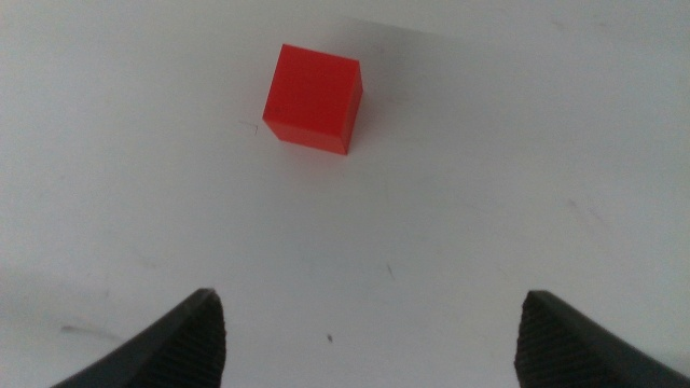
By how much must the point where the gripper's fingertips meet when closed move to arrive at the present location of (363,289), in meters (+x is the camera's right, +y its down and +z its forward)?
(0.010, 0.031, 0.208)

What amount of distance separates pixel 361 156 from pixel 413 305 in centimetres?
10.8

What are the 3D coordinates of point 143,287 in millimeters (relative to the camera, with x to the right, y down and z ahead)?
(-133, 63, 337)

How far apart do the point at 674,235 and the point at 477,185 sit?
0.129 metres

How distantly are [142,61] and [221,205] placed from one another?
0.128 metres

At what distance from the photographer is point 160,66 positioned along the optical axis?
1.205 feet

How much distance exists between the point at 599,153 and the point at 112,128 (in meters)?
0.344

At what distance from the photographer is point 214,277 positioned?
1.100 feet

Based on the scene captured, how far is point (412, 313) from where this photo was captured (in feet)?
1.058

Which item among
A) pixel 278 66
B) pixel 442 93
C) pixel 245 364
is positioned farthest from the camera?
pixel 442 93

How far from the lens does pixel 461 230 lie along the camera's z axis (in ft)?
1.078

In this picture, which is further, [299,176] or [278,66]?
[299,176]

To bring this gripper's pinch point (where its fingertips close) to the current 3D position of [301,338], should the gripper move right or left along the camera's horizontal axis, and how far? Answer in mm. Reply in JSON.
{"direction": "left", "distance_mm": 31}

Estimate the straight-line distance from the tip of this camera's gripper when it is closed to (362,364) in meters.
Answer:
0.215

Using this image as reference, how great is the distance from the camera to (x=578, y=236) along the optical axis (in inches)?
12.67

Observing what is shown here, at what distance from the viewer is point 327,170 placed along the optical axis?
13.52 inches

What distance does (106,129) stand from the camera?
361mm

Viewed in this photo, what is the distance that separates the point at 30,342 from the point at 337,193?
236 mm

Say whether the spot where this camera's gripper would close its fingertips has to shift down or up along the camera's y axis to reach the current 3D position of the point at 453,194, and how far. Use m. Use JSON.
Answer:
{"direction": "up", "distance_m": 0.033}

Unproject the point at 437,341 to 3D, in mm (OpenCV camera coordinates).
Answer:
(65, 95, 318)

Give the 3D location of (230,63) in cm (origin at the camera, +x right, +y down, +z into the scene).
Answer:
(-8.0, -9.9, 36.3)

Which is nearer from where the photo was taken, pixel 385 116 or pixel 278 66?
pixel 278 66

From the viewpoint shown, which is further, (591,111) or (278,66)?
(591,111)

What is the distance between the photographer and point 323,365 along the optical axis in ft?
1.053

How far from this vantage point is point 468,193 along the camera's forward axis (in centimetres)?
33.2

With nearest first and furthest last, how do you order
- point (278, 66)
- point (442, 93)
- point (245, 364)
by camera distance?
point (278, 66)
point (245, 364)
point (442, 93)

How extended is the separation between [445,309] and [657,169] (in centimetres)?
16.9
